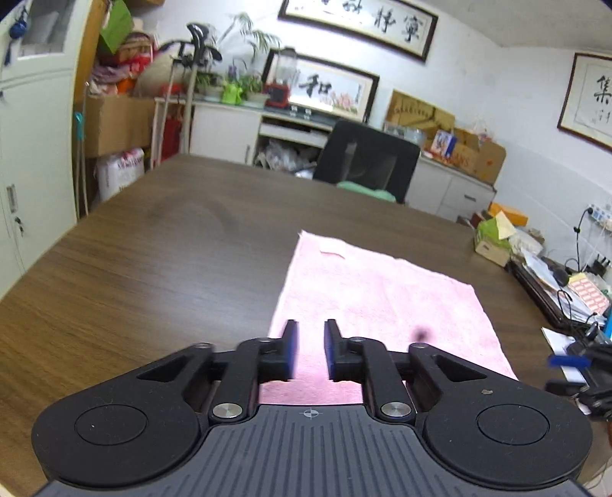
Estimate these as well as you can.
Find the depth of pixel <409, 148>. (Unit: centimetres) 116
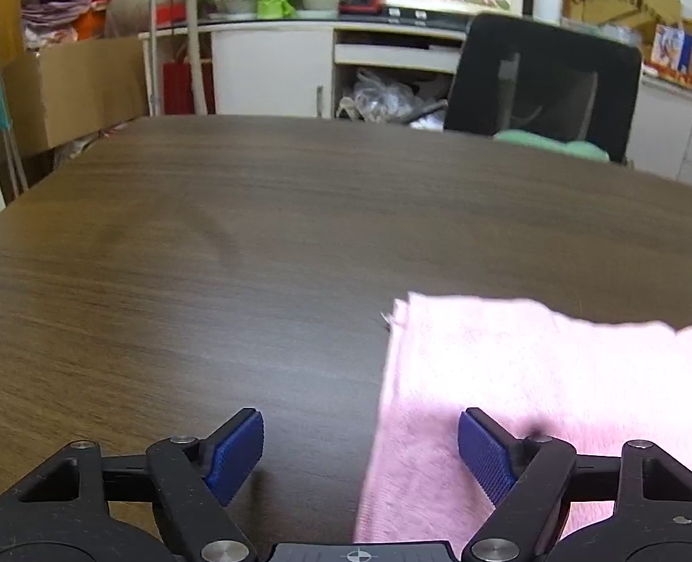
Find the depth of pixel <446, 26>. (Unit: centimetres) 133
